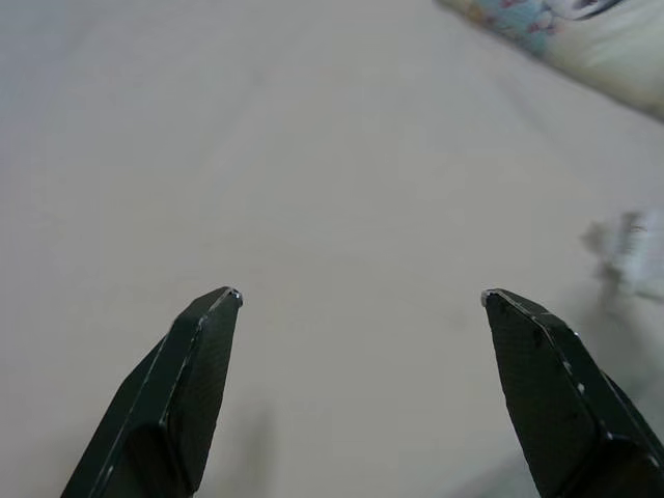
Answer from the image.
Of the two, pixel column 521, row 22 and the small blurred pale scrap at column 629, row 250, the one nearest the camera is the small blurred pale scrap at column 629, row 250.
Pixel column 596, row 393 is at a depth of 6.9 cm.
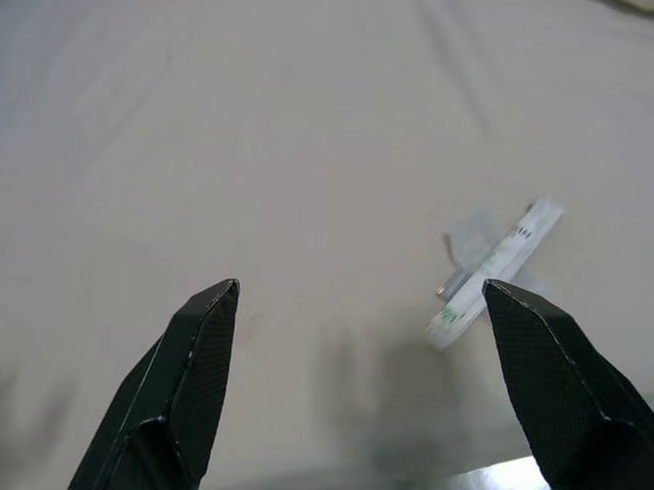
Of the two, the small white wrapper at column 491, row 271 and pixel column 251, row 121, the one nearest the camera is the small white wrapper at column 491, row 271.
Pixel column 508, row 266 is at a depth of 29.8 cm.
